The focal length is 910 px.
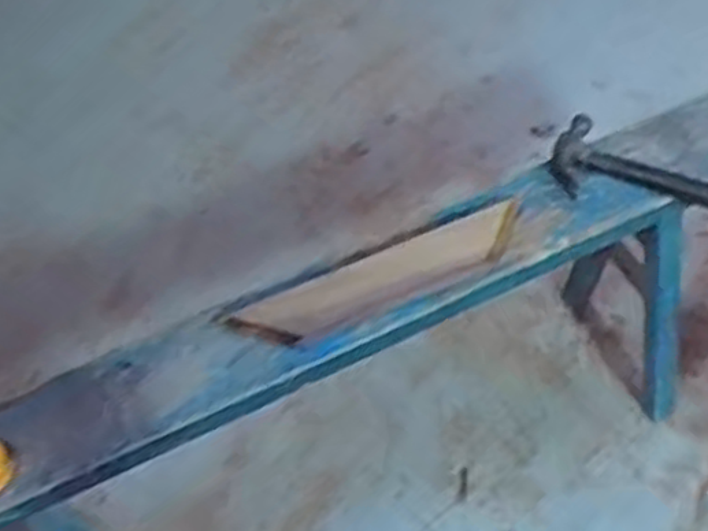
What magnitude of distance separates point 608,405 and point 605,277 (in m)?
0.23

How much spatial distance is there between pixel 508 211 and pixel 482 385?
481 millimetres

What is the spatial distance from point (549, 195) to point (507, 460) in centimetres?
52.9

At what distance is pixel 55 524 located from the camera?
1.52 meters

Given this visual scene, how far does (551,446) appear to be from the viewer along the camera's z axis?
4.948 ft

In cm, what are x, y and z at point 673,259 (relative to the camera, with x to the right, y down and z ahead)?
(45.3, -1.0, 125.6)

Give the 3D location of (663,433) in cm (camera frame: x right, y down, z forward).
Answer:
(52.9, 28.7, 150.3)

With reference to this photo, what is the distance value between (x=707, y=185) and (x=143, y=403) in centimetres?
76.4

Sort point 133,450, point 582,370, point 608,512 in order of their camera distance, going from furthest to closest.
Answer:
point 582,370 → point 608,512 → point 133,450

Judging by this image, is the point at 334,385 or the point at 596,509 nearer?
the point at 596,509

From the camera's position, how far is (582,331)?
1665 mm

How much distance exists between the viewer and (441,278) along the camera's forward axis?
112.5cm

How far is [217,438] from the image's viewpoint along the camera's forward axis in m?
1.55

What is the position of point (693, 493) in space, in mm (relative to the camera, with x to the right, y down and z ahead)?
(555, 374, 1426)

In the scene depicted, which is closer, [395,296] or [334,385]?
[395,296]

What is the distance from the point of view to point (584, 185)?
118.9 cm

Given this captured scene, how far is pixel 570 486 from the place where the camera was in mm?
1471

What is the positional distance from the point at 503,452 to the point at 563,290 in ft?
1.11

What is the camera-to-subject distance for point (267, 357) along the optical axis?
1104 millimetres

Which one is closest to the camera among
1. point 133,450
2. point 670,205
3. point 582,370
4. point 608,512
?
point 133,450

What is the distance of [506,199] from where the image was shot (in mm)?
1195

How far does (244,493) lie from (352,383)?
256 mm

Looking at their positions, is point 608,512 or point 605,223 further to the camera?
point 608,512
